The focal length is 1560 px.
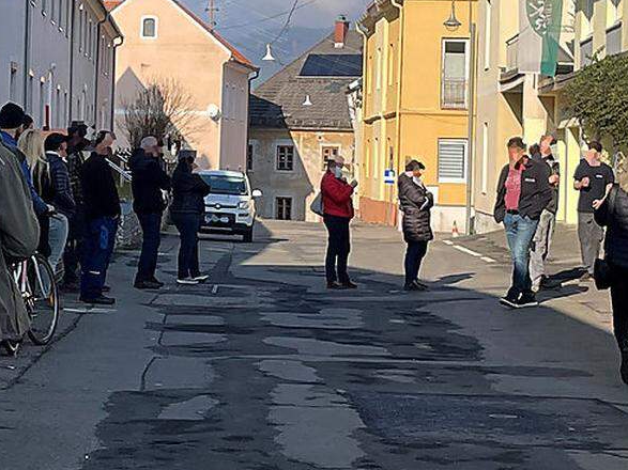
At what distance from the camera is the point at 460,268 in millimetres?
25987

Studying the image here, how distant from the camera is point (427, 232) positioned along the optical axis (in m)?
21.0

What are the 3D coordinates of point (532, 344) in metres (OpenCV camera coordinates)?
(2.09, 1.05, 15.04)

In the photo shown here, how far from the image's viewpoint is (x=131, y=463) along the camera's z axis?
329 inches

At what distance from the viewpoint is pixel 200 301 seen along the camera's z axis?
61.4ft

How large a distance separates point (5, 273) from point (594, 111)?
67.4 ft

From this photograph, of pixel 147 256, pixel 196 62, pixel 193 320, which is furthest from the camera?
pixel 196 62

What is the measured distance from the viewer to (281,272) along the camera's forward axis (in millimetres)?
25142

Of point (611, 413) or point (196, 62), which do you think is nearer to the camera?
point (611, 413)

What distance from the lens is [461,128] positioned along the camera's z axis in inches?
2160

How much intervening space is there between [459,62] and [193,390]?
148 ft

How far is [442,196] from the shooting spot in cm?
5347

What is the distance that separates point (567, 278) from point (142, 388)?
12.0 m

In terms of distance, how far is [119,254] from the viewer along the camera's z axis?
26295 mm

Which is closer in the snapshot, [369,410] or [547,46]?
[369,410]

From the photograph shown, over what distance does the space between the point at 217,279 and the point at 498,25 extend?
22.6 meters

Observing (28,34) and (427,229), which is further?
(28,34)

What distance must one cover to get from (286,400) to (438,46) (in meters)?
45.1

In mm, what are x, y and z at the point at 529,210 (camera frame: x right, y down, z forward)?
(2505, -282, 18245)

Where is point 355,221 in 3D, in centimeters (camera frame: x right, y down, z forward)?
(164, -53, 6160)

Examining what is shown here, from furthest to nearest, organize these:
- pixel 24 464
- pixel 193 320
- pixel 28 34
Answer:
pixel 28 34 > pixel 193 320 > pixel 24 464

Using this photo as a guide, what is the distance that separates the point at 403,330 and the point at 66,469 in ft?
28.0

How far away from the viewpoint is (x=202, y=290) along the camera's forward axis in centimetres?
2052
